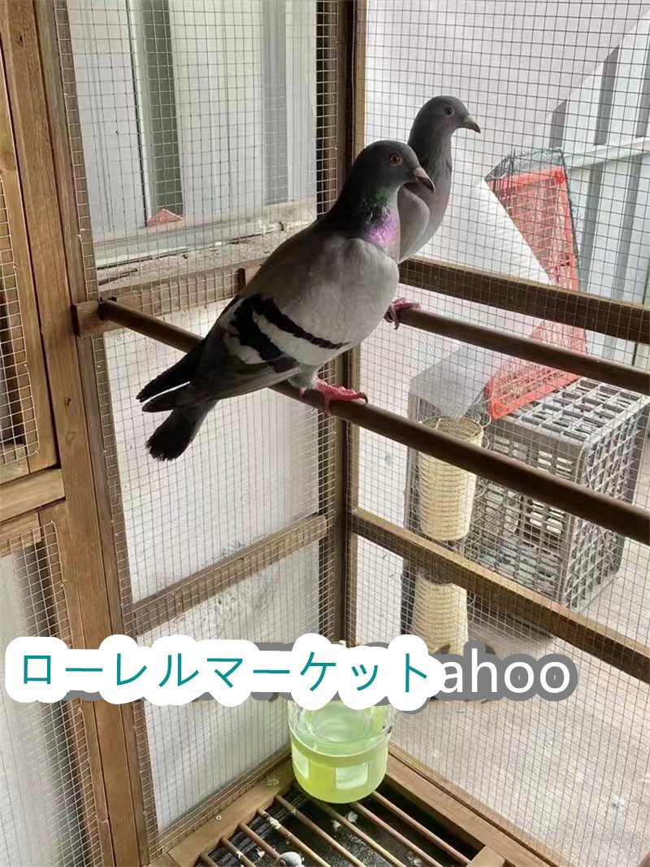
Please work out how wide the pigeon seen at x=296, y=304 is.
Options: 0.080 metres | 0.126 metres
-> 0.126 metres
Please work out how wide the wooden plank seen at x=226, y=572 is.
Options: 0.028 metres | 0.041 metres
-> 0.028 metres
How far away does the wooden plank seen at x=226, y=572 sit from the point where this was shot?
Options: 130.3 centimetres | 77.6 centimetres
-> 130.3 centimetres
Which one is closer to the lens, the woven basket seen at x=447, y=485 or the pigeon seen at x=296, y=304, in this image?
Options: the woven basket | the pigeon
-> the pigeon
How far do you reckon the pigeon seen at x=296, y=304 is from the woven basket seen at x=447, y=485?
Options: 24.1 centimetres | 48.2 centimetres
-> 48.2 centimetres
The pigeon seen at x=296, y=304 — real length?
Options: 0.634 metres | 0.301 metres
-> 0.301 metres
